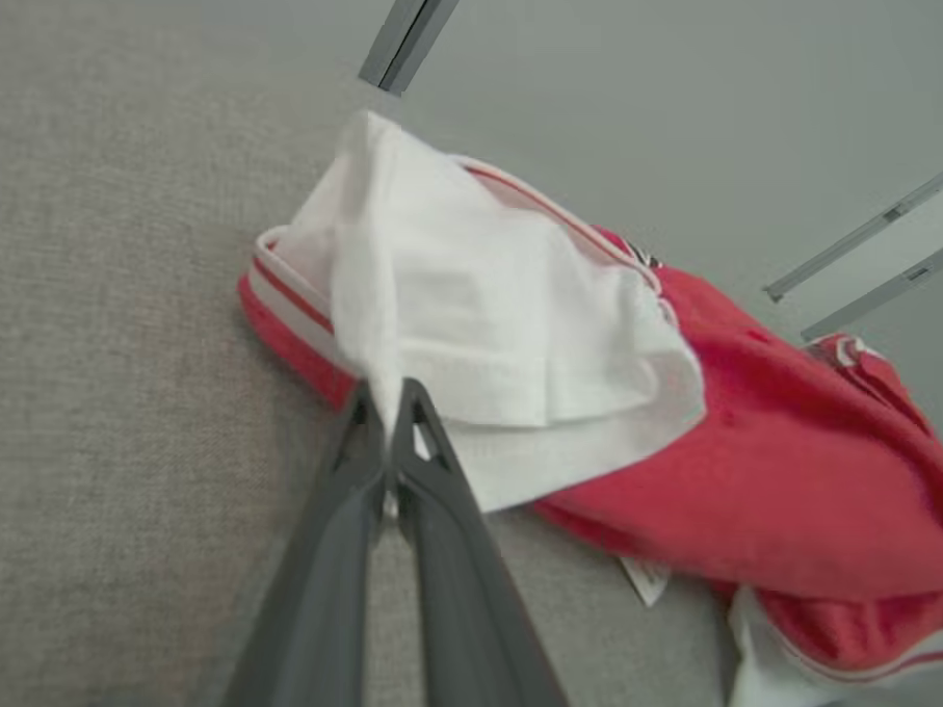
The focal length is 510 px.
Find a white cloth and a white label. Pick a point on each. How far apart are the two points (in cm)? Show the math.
White cloth: pixel (487, 308), depth: about 12.4 cm
White label: pixel (648, 583), depth: about 18.5 cm
Gap across the image: about 11.9 cm
Depth gap = 18.5 - 12.4 = 6.1 cm
Total distance = sqrt(gap across the image^2 + depth gap^2) = sqrt(11.9^2 + 6.1^2) = 13.4 cm
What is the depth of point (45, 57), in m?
0.17
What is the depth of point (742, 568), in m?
0.15
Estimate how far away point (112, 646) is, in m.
0.10
